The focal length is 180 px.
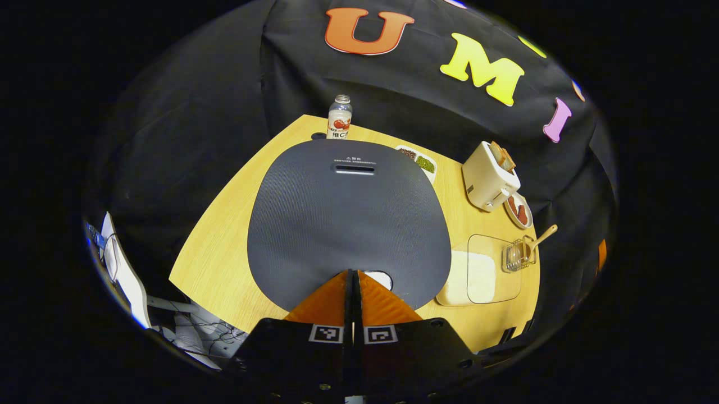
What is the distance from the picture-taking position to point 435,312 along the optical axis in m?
0.268

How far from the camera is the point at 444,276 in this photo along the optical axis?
5.61 inches

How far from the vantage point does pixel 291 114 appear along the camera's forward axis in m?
0.649

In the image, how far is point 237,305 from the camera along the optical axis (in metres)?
0.211

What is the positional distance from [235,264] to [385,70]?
758mm

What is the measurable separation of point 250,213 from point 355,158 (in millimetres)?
269

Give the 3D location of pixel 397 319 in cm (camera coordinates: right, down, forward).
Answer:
(2.0, 6.8, 7.3)

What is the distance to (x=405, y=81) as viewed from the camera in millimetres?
470

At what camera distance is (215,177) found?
1.960ft

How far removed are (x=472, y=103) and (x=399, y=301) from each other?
2.438 ft

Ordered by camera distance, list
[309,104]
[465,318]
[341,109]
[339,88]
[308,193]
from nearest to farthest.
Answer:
[308,193]
[465,318]
[341,109]
[339,88]
[309,104]

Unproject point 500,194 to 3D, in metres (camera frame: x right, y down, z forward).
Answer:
(0.390, -0.033, 0.379)

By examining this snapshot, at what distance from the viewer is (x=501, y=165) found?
0.380 m

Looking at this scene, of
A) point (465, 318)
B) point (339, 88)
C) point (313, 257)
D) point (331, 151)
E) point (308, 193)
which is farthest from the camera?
point (339, 88)

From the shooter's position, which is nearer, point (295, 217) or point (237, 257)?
point (295, 217)

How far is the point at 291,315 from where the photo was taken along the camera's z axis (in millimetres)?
77

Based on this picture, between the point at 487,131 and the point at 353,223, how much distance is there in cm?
73.8

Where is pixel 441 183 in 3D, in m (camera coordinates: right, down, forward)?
(0.251, -0.073, 0.500)

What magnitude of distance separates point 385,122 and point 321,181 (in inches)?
22.72

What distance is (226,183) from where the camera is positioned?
0.674 m

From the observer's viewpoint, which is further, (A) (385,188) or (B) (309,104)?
(B) (309,104)

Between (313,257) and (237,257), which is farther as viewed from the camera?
(237,257)

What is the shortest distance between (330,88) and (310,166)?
0.571 metres
